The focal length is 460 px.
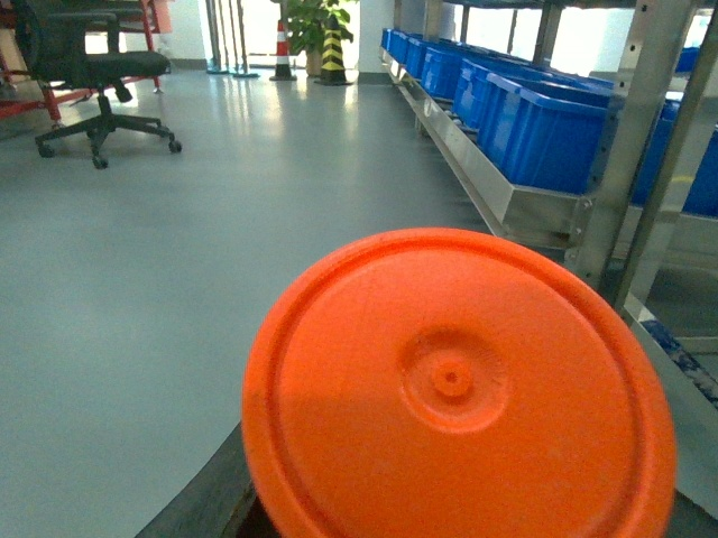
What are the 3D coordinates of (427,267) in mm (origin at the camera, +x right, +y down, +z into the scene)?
(10, -2, 69)

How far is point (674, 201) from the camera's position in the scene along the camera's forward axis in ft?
2.313

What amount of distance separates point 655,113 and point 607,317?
78.8 centimetres

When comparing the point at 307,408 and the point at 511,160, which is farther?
the point at 511,160

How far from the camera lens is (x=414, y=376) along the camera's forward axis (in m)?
0.070

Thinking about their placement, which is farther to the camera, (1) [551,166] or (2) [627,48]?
(1) [551,166]

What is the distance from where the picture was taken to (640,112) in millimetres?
684

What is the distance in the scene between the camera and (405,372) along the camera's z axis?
0.228 feet

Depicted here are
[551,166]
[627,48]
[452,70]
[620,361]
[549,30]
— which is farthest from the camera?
[549,30]

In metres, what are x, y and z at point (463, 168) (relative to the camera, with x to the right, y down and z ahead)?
(0.240, -0.271, 1.102)

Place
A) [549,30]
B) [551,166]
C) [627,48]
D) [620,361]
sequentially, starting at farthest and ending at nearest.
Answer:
[549,30] > [551,166] > [627,48] > [620,361]

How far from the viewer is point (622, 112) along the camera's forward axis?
27.05 inches

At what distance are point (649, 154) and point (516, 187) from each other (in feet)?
0.896

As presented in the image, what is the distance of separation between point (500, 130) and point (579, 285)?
0.982m

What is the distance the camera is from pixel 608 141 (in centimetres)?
71.9

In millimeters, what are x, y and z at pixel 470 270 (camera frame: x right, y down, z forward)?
(16, -1, 69)

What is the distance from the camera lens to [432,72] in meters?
1.661

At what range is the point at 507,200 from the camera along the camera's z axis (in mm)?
822

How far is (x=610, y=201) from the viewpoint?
760 mm

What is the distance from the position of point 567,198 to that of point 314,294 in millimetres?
842

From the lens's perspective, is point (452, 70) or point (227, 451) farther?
point (452, 70)

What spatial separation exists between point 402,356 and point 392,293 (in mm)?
10

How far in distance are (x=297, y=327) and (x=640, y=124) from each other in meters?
0.803
